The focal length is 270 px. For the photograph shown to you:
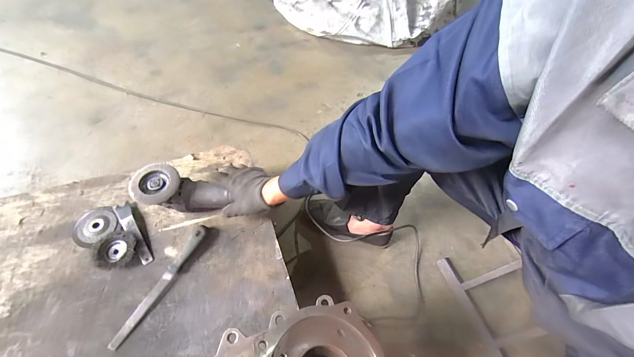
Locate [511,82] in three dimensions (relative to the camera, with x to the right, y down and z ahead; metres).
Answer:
(0.155, -0.077, 0.218)

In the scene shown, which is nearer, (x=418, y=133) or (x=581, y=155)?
(x=581, y=155)

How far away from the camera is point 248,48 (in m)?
1.278

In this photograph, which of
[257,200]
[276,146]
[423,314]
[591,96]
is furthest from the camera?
[276,146]

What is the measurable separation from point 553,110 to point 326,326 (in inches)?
12.67

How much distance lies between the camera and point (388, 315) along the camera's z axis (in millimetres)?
678

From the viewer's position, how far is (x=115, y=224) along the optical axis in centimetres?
60.4

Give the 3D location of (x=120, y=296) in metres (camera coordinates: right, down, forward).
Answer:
(-0.391, 0.235, 0.544)

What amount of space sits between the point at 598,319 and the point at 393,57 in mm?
1286

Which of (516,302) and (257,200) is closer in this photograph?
(257,200)

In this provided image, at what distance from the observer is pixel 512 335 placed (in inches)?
25.78

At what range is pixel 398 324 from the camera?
674 millimetres

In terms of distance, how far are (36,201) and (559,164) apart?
947 mm

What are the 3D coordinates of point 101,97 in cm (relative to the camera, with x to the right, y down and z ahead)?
(-82.0, -30.8, 104.2)

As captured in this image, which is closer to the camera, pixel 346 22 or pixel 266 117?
pixel 266 117

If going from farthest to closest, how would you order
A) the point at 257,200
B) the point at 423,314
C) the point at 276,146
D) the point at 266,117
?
the point at 266,117 > the point at 276,146 > the point at 423,314 > the point at 257,200

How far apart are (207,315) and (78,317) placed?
0.240m

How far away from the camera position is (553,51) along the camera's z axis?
0.180 metres

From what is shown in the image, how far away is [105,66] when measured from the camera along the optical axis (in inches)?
43.13

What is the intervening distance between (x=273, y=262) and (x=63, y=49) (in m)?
1.406

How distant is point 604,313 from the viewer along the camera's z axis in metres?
0.228

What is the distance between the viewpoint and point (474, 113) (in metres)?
0.257

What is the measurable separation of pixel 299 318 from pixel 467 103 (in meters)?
0.305
